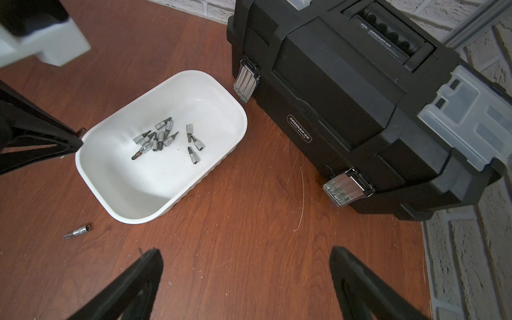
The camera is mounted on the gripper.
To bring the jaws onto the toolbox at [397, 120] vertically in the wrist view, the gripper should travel three centimetres up.
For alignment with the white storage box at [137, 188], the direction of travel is left.
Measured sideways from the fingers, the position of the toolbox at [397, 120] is seventeen centimetres to the right.
